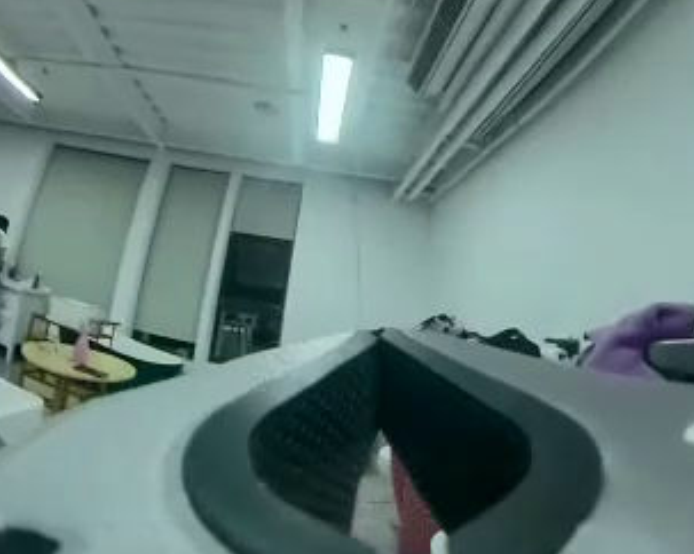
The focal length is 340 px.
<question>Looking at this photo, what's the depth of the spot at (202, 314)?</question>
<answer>375.6 cm.</answer>
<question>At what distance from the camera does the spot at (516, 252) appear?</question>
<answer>224.7 cm.</answer>
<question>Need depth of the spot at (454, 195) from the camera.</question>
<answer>334.2 cm.</answer>
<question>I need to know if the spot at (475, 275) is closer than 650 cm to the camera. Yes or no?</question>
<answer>Yes.</answer>
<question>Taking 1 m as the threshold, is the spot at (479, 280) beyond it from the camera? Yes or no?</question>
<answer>Yes.</answer>
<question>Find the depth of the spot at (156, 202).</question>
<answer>369.2 cm.</answer>
